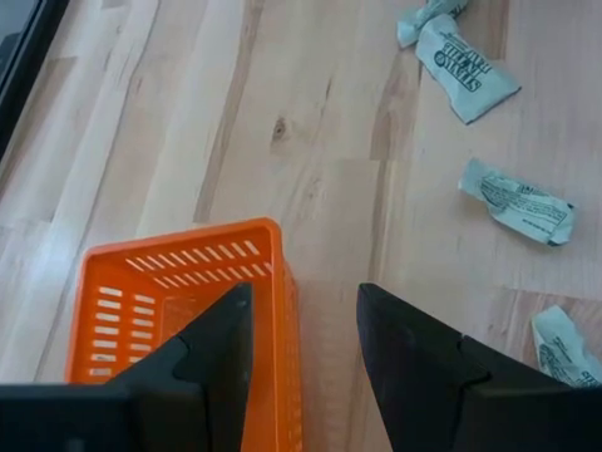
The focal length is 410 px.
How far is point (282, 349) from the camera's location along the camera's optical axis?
0.528ft

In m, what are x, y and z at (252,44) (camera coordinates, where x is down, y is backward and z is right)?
(-0.133, -0.297, -0.036)

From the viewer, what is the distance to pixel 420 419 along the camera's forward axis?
0.238 ft

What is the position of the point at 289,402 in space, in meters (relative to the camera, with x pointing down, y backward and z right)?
(0.071, -0.162, -0.005)

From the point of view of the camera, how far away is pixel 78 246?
0.934ft

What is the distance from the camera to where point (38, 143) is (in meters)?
0.339

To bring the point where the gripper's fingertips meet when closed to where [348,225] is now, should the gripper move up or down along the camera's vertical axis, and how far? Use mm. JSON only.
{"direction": "up", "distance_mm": 20}

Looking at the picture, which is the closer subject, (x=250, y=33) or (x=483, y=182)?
(x=483, y=182)

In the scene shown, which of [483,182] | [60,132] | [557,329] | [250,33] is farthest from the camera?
[60,132]

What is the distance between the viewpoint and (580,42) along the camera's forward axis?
22.3cm

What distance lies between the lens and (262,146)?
0.264 m

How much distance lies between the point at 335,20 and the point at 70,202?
0.237 m

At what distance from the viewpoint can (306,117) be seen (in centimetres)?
26.0

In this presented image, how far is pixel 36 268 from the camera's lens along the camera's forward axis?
29.1 centimetres

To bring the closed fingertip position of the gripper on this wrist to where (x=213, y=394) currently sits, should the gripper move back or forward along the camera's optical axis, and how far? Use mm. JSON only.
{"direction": "back", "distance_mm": 49}

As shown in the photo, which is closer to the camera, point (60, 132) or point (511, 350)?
point (511, 350)

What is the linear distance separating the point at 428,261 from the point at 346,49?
150 millimetres

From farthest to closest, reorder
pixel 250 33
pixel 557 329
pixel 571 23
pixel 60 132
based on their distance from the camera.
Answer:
pixel 60 132 → pixel 250 33 → pixel 571 23 → pixel 557 329

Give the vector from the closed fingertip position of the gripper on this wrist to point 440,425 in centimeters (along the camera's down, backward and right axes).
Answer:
(1.2, 4.4, 2.1)

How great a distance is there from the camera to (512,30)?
0.777 ft

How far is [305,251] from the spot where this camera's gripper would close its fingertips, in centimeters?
12.0

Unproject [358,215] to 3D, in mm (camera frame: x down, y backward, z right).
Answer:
(-6, -228, 31)

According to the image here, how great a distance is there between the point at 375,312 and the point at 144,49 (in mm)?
332

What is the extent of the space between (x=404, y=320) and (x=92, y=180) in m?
0.292

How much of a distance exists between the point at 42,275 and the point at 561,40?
36.3 cm

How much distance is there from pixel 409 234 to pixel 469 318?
0.050 meters
